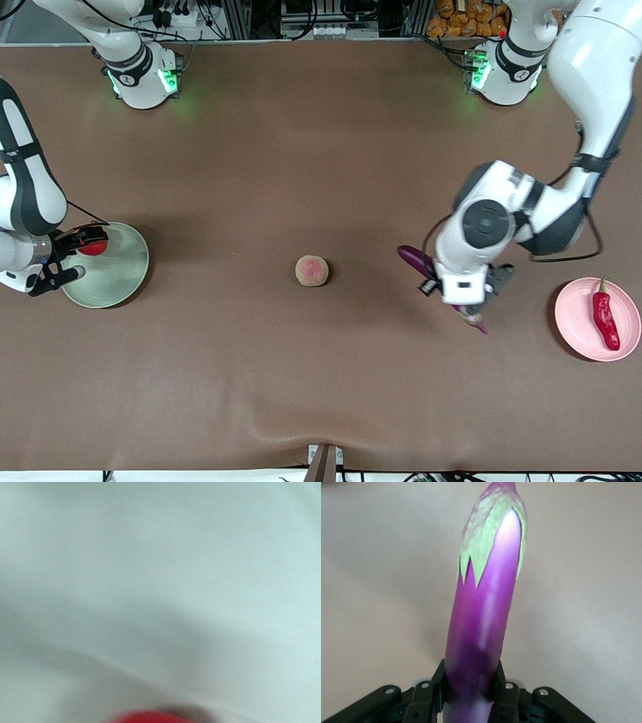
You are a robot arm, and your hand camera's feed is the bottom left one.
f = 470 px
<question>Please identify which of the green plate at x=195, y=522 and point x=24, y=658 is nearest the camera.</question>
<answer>The green plate at x=195, y=522, by the look of it.</answer>
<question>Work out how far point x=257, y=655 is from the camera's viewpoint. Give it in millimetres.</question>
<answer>About 190 millimetres.</answer>
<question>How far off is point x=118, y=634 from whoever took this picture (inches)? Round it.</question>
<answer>Maybe 8 inches.</answer>
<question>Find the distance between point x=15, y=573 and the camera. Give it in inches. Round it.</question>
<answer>It's roughly 8 inches from the lens.</answer>
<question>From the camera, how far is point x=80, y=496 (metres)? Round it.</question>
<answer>Maybe 0.18 metres.</answer>
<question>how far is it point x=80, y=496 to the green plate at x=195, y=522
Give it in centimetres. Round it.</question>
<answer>Around 4 centimetres.</answer>
